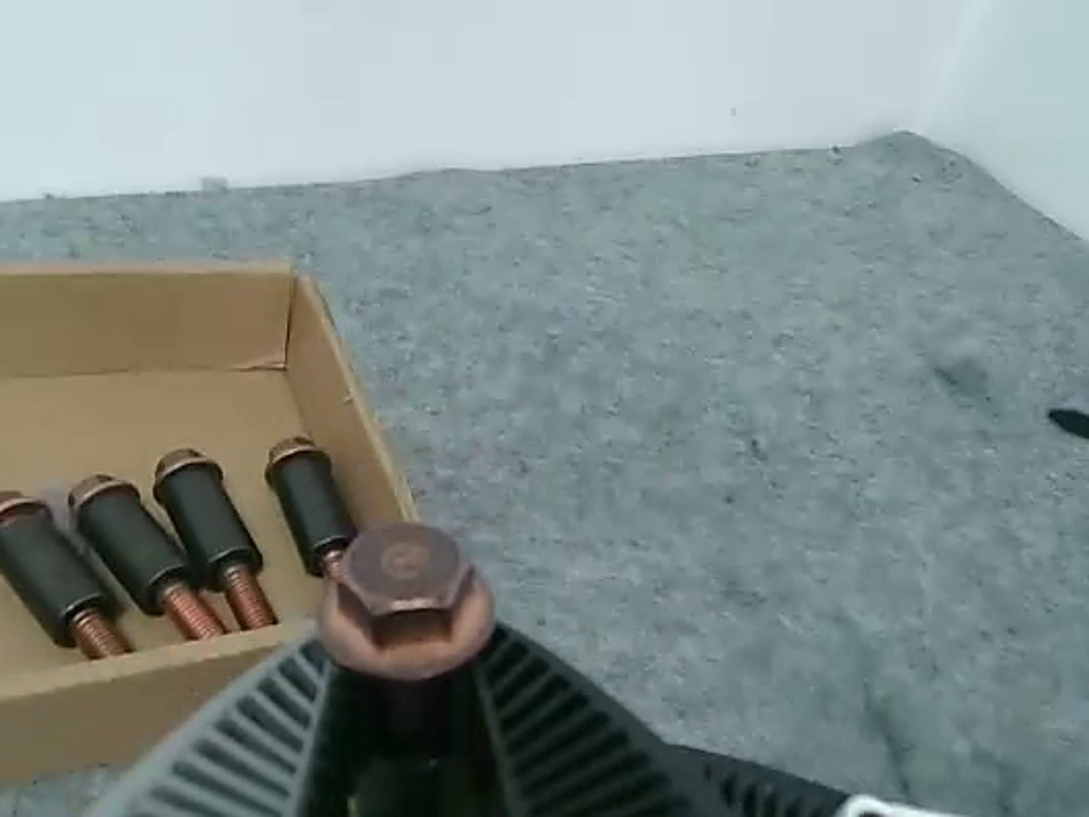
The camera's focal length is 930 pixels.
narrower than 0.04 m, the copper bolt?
Yes.
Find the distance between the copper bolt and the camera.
Around 0.115 m.
